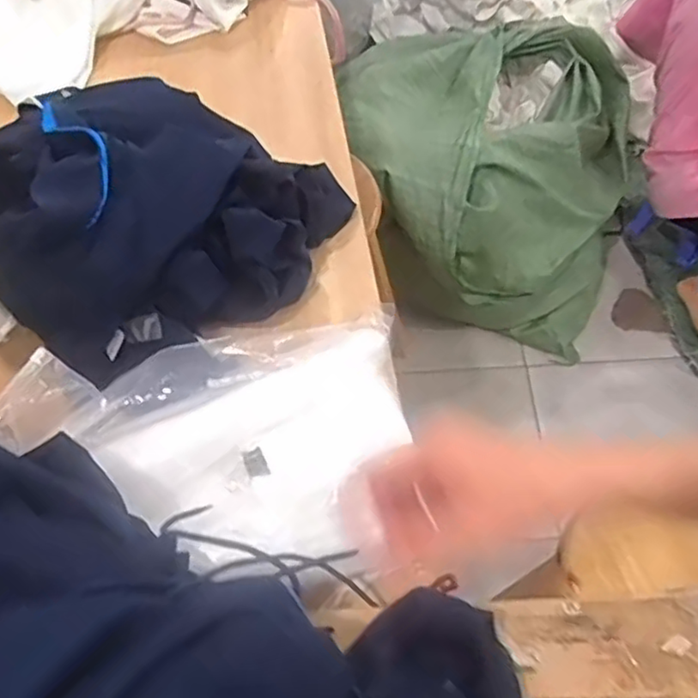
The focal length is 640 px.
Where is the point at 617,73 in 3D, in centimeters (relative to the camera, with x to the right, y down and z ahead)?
(60.5, -62.0, 142.1)

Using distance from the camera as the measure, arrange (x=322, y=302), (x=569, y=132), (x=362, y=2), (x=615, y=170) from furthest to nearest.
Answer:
(x=362, y=2)
(x=615, y=170)
(x=569, y=132)
(x=322, y=302)

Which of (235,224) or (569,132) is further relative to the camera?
(569,132)

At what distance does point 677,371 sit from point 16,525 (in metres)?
1.36

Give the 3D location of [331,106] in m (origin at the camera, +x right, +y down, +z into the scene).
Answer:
(-0.022, -0.321, 0.848)

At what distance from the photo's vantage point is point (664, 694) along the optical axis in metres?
0.44

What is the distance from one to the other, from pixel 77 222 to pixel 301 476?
11.94 inches

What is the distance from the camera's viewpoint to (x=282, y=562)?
478mm

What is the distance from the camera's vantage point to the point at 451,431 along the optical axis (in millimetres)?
1488

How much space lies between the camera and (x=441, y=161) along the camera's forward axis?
1235 millimetres

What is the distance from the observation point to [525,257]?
4.275 ft

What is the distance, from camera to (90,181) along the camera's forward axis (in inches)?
22.80

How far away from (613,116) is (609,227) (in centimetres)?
27.4

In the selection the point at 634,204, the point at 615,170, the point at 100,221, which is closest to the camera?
the point at 100,221

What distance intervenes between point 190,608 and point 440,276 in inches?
39.65

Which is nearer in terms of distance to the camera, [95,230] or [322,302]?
[95,230]

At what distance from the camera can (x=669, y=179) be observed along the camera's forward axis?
54.26 inches

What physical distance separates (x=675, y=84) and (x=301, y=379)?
1102 mm

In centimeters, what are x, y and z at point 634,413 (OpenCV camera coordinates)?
(61.4, 13.7, 136.7)

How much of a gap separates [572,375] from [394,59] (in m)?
0.80

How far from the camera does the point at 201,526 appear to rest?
50.0 cm

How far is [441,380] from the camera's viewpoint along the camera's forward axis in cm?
145.1

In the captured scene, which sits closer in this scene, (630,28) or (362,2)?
(630,28)
